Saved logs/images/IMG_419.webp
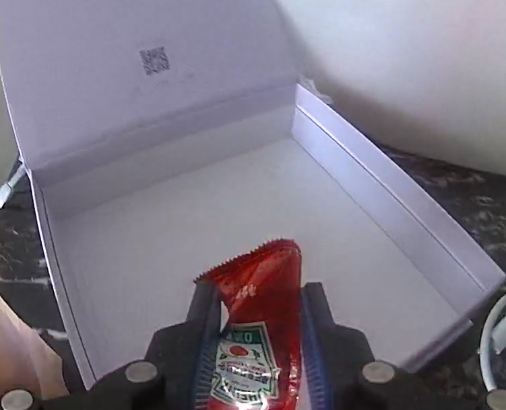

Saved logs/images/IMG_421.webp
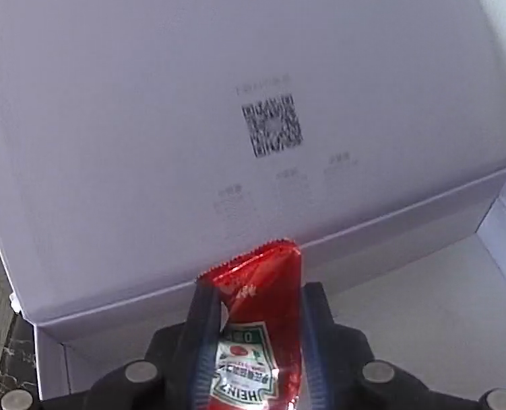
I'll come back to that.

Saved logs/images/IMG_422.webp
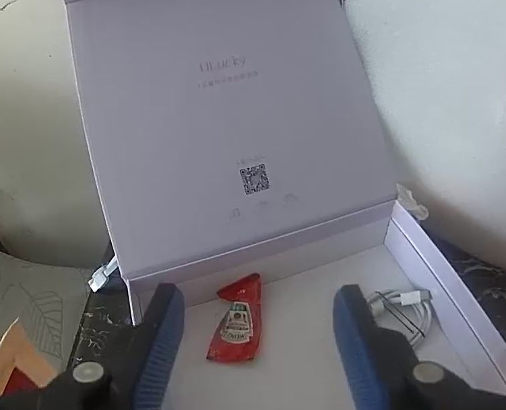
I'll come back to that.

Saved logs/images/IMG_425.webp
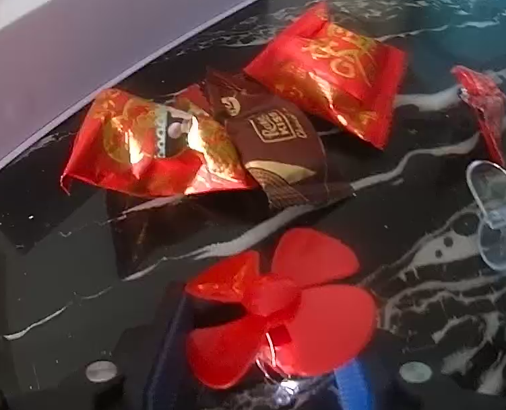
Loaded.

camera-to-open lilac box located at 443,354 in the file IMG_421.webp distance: 17.1 cm
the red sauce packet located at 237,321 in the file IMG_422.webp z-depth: 30.7 cm
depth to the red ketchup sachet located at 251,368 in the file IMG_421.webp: 11.4 cm
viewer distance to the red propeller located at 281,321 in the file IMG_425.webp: 10.0 cm
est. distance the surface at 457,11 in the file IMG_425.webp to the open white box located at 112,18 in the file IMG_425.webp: 23.3 cm
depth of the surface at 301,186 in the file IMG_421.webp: 14.7 cm
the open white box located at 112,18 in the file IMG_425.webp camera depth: 17.0 cm
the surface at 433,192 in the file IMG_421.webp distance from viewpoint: 15.8 cm
